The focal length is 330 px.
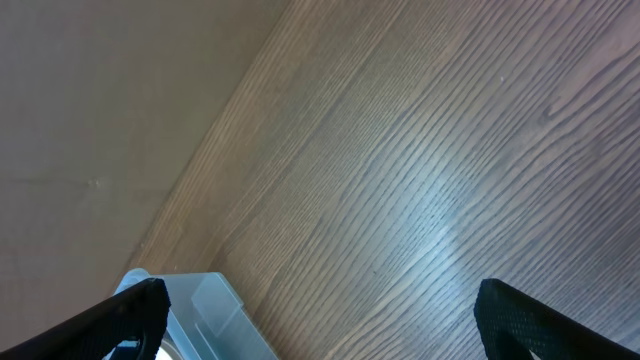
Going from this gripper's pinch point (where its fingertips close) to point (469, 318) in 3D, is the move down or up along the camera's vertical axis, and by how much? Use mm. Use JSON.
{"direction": "down", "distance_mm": 110}

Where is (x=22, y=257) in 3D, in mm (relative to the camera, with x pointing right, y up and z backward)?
(-423, -113, -461)

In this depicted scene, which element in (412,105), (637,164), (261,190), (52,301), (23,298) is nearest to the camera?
(637,164)

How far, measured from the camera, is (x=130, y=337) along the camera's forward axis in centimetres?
7.9

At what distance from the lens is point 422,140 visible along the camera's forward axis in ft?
1.224

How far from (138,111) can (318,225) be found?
11.41 inches

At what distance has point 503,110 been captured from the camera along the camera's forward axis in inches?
13.24

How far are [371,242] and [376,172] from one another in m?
0.085

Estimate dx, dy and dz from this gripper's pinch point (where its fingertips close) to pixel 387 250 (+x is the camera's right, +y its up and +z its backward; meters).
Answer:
(0.083, -0.049, -0.286)

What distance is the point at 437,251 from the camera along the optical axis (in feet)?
1.164

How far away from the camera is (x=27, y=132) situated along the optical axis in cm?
36.8

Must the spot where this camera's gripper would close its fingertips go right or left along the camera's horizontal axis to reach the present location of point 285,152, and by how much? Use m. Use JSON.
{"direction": "left", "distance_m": 0.045}

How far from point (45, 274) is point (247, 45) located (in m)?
0.477

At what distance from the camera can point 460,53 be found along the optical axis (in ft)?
1.185

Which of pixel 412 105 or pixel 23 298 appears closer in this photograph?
pixel 412 105

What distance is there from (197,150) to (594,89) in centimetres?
52.5

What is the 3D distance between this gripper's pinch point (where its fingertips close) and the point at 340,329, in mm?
341

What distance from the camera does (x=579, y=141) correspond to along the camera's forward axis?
0.303m

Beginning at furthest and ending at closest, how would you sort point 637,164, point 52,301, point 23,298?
point 52,301
point 23,298
point 637,164

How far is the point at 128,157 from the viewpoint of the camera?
1.554ft

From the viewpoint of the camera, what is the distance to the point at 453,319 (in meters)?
0.340

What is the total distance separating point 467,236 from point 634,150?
0.523 ft

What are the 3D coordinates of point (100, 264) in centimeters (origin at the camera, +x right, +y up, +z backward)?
(-38.2, -15.2, -56.8)

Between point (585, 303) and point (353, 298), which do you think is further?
point (353, 298)

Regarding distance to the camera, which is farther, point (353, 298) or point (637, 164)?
point (353, 298)

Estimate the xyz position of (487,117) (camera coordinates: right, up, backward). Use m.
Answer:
(0.181, 0.065, -0.343)

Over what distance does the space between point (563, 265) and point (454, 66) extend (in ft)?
0.754
